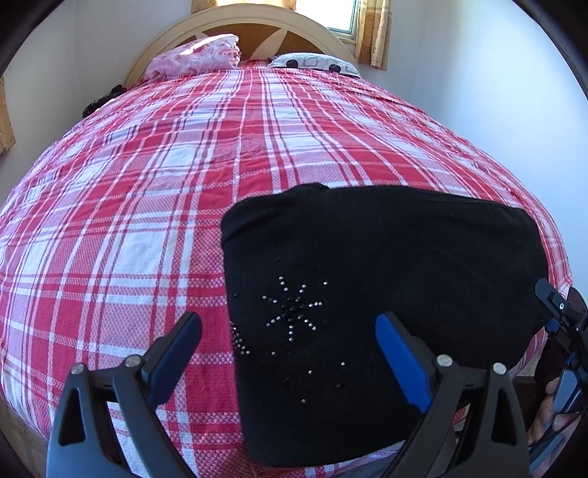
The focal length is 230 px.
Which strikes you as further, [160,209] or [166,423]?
[160,209]

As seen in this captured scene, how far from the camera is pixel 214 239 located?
17.2cm

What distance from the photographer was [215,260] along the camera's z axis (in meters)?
0.159

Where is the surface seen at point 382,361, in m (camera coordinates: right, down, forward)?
(0.047, 0.055, 0.095)

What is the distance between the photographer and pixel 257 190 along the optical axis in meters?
0.200

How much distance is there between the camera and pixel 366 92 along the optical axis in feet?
2.388

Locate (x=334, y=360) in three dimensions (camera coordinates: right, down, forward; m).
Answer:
(0.023, 0.053, 0.099)

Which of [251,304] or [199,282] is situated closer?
[251,304]

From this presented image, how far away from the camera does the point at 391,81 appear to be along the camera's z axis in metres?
1.430

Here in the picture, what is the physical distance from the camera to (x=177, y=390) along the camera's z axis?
0.332 ft

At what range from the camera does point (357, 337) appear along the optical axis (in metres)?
0.104

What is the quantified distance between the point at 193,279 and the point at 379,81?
7.093ft

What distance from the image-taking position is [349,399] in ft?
0.284

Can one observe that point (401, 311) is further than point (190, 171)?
No

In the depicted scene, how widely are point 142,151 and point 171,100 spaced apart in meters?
0.319

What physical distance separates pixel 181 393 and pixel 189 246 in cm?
10.8

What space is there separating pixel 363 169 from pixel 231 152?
0.531ft
